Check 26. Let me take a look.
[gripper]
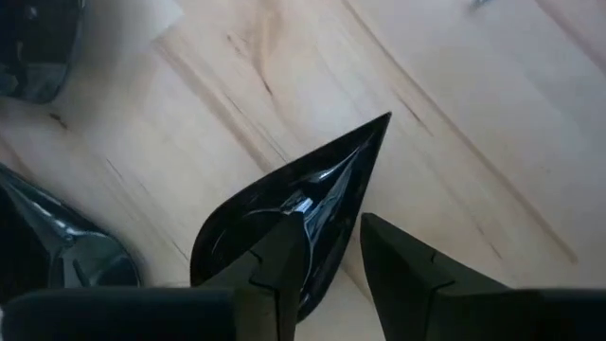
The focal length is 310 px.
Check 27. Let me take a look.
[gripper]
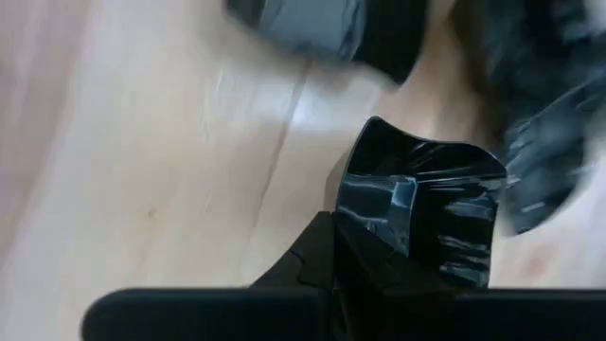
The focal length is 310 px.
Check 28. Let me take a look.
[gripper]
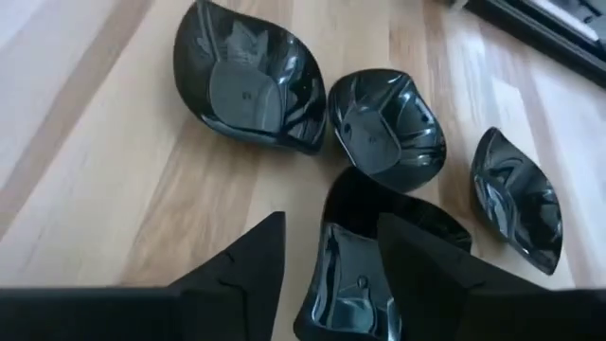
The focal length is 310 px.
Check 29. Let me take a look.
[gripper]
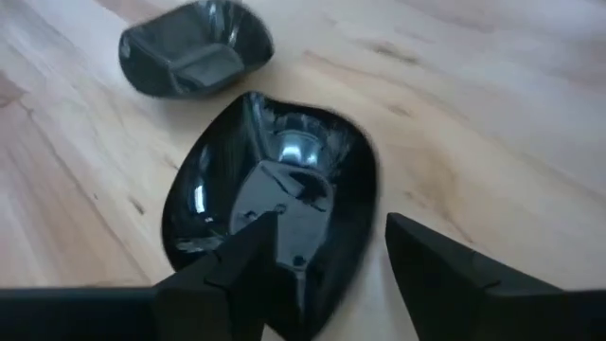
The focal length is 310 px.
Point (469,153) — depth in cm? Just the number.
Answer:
14.1
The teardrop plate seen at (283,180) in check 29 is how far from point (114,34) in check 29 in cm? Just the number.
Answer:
22.3
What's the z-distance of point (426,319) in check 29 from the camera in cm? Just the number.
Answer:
8.0
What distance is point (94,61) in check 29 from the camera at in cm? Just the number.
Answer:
23.8
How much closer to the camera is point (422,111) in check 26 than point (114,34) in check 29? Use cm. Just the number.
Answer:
12.6
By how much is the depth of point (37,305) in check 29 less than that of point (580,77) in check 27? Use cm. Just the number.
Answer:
15.1
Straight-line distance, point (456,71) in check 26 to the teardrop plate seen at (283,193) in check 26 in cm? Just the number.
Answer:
8.8
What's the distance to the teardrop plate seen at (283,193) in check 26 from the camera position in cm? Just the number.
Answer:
11.7
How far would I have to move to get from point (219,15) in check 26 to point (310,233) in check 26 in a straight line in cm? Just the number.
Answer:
10.5
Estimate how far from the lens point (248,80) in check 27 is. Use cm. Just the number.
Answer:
15.3
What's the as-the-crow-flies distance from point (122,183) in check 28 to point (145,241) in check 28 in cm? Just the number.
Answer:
3.2
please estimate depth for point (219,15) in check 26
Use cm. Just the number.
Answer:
13.9
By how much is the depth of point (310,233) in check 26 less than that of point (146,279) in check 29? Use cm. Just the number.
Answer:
2.3
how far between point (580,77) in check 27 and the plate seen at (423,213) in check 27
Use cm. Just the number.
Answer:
14.4
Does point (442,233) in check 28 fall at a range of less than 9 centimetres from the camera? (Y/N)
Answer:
N
